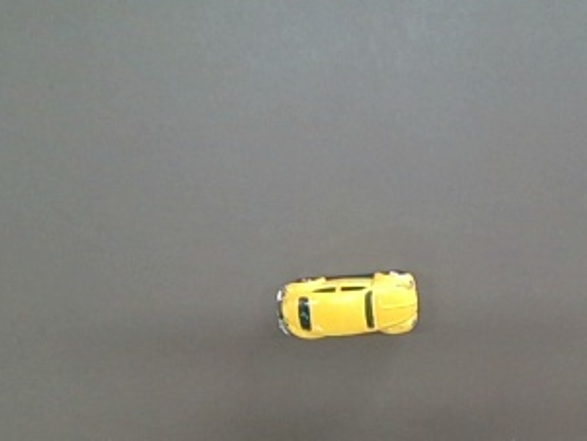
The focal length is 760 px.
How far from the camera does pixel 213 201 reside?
605mm

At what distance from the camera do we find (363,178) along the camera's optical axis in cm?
59.2

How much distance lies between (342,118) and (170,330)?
0.218 meters

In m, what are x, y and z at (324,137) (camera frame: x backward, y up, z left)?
(-0.592, 0.062, -0.025)

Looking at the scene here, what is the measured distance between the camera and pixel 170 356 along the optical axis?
0.622 meters

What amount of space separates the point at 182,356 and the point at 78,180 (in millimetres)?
159

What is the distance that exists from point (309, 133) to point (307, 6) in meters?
0.091

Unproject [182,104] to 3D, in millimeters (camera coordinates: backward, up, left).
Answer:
(-600, 86, 82)

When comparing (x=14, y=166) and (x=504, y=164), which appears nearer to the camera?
(x=504, y=164)

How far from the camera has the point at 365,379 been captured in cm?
60.9

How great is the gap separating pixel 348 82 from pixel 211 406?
0.282m

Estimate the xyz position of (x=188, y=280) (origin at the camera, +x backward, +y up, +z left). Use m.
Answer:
(-0.614, -0.049, 0.083)

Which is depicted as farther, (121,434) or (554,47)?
(121,434)

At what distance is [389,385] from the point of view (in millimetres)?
607

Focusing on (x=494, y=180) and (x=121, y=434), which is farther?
(x=121, y=434)

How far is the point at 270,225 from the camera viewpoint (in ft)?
1.980

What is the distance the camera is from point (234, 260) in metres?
0.609

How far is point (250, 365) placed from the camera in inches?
24.30

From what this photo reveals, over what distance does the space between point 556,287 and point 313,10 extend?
28.3 cm

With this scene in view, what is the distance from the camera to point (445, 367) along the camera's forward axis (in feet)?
1.972

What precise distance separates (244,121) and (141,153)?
8.4 centimetres
